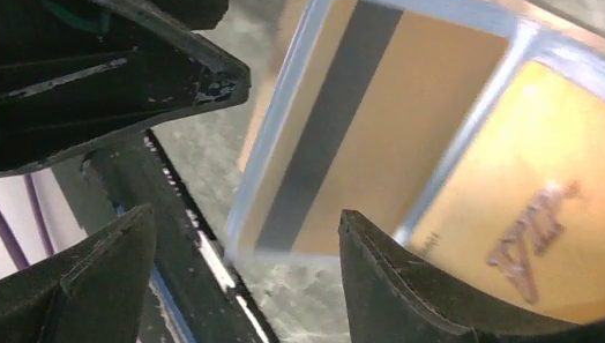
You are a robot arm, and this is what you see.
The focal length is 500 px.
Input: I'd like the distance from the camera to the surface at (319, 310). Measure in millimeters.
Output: 216 mm
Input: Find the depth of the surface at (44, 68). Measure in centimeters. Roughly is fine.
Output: 13 cm
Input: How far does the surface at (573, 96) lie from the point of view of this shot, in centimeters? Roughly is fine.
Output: 12 cm
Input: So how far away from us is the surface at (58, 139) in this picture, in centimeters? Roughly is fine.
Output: 14 cm
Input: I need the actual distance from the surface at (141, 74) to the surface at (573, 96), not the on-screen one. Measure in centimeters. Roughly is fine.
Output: 11 cm
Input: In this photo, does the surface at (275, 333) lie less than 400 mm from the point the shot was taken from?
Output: yep
